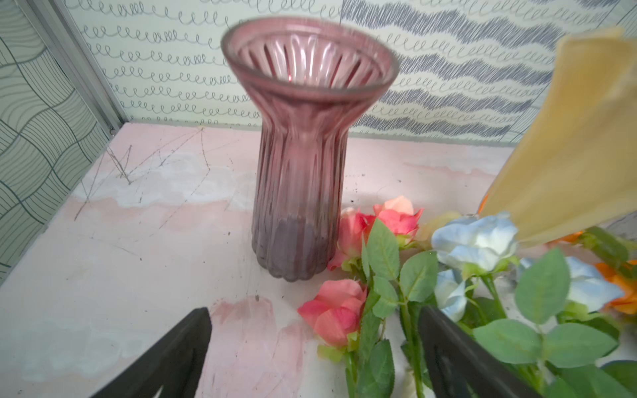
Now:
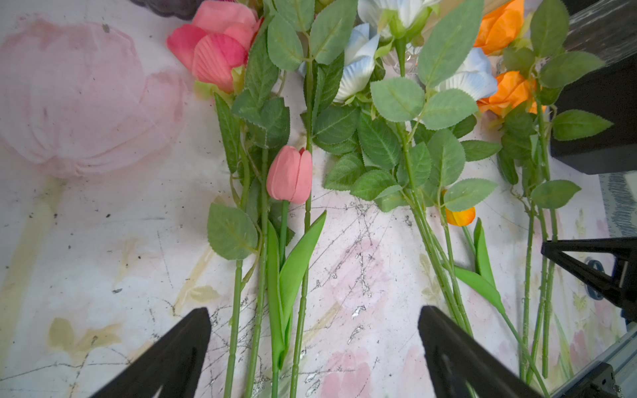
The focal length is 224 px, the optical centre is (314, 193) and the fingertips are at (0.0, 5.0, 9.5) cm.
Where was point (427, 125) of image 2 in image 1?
[556, 363]
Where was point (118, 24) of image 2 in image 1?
[264, 292]
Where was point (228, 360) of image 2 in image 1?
out of view
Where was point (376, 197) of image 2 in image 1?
out of view
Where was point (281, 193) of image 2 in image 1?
out of view
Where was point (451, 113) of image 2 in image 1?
[582, 349]
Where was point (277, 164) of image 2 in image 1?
out of view
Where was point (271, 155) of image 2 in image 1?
out of view
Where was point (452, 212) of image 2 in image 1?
out of view
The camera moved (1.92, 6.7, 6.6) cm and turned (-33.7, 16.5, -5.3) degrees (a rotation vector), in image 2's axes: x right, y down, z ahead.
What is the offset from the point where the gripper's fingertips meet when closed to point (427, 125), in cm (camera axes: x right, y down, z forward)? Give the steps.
Same point in image 1: (556, 363)
Lens distortion: small, but non-square pixels can throw off triangulation
Depth by eye: about 21.3 cm
Right of the camera: about 10.8 cm
Down from the camera: about -6.1 cm
Offset = (right, down, depth) - fingertips = (10.8, -6.1, 21.3) - (0.0, 5.0, 9.5) = (10.8, -11.1, 11.8) cm
Between the fingers? no
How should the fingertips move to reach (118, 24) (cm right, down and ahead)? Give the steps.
Same point in image 1: (264, 292)
Lens distortion: small, but non-square pixels can throw off triangulation
Depth by eye: about 17.0 cm
Right of the camera: about -14.9 cm
Down from the camera: about -12.1 cm
Offset = (right, down, depth) - fingertips = (-14.9, -12.1, 17.0) - (0.0, 5.0, 9.5) = (-14.9, -17.1, 7.5) cm
Between the fingers? no
